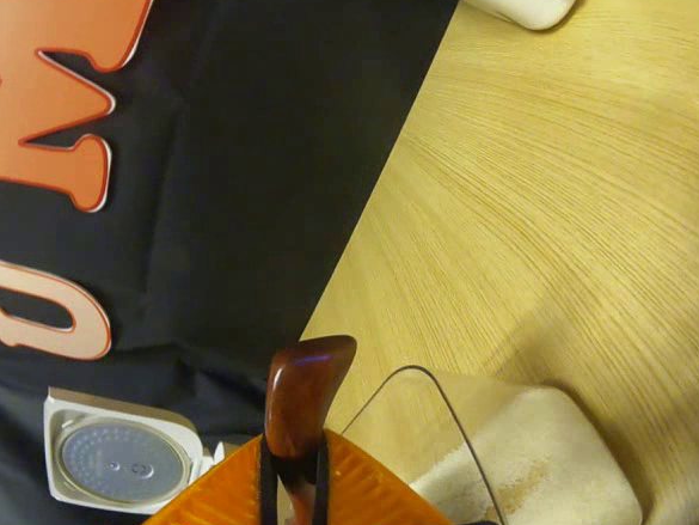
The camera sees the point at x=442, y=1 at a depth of 41 cm.
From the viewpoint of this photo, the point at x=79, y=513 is 61 cm away.
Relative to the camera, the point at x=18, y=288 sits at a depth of 49 cm.
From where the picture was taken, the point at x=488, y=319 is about 32 cm away.
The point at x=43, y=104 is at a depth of 32 cm.
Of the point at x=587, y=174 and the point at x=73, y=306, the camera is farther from the point at x=73, y=306.
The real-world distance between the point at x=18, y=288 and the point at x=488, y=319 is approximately 74 cm.
